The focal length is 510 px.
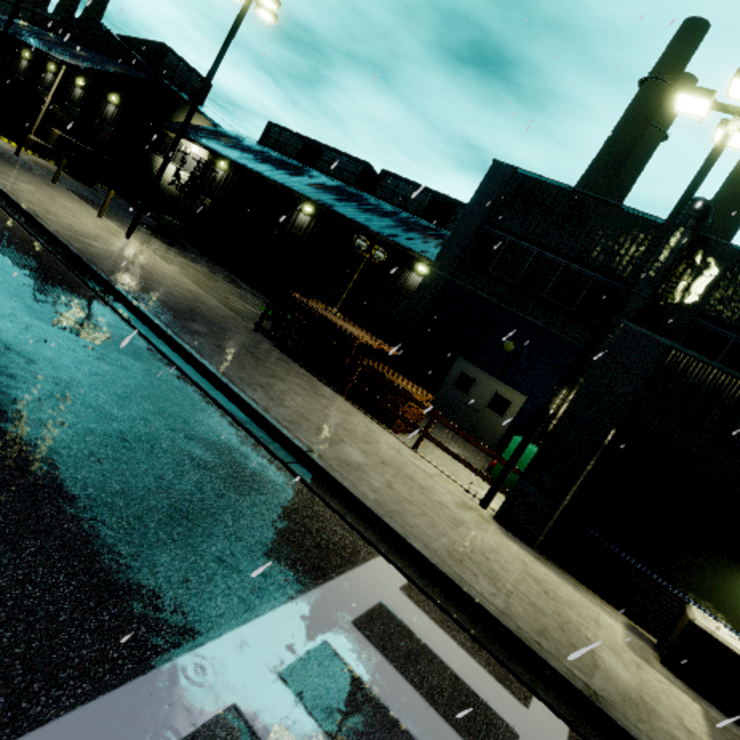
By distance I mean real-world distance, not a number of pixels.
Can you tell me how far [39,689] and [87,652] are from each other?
0.41m

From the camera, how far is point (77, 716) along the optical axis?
3.19 meters

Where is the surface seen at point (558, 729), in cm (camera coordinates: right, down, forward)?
(209, 404, 629)

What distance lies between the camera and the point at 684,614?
31.7ft

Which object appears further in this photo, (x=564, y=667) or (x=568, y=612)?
(x=568, y=612)

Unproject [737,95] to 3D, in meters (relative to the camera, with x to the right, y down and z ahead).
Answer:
(7.01, -5.32, 10.18)

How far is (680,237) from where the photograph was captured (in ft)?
55.7

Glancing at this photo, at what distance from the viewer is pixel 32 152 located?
27072 mm

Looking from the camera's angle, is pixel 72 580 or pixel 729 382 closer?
pixel 72 580

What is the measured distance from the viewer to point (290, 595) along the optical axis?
18.2 feet

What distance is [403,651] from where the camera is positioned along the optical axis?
5855mm

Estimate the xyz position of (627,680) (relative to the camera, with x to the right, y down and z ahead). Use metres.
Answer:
(3.61, 4.39, 7.97)

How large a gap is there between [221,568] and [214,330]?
8756 mm

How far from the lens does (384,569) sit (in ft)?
23.9

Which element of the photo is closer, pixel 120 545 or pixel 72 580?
pixel 72 580

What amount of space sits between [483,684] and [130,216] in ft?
88.9

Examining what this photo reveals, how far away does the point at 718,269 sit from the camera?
1737 centimetres

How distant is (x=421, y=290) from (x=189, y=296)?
1001 cm

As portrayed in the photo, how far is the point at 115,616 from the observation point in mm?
3992

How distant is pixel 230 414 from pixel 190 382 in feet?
3.76

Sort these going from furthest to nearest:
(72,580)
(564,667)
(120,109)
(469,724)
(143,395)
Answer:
(120,109)
(143,395)
(564,667)
(469,724)
(72,580)

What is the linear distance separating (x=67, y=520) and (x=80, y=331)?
5109 mm

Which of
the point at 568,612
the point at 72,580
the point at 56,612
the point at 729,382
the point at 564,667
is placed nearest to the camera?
the point at 56,612
